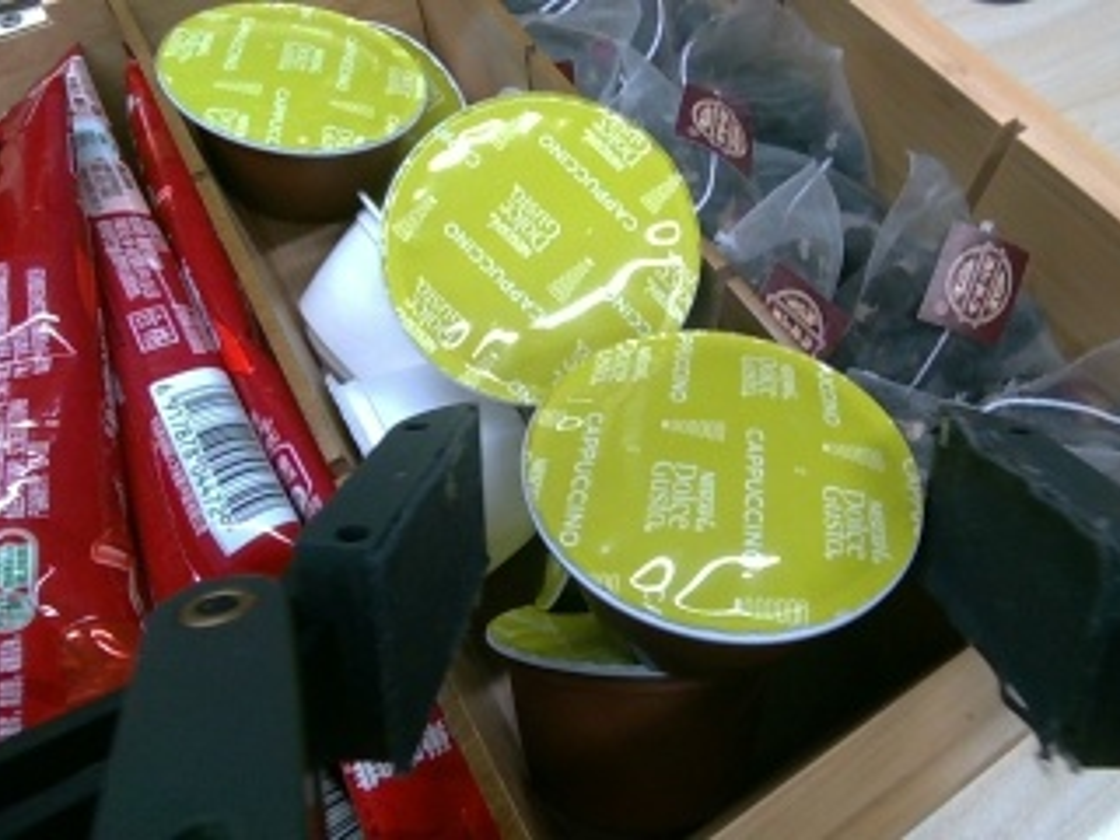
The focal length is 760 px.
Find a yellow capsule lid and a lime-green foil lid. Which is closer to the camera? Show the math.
Yellow capsule lid: pixel (719, 474), depth ≈ 8.6 cm
Lime-green foil lid: pixel (281, 75), depth ≈ 16.2 cm
Compare the depths: 8.6 < 16.2
Answer: yellow capsule lid
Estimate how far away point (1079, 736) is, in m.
0.069
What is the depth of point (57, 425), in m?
0.111
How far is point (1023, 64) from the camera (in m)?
0.269
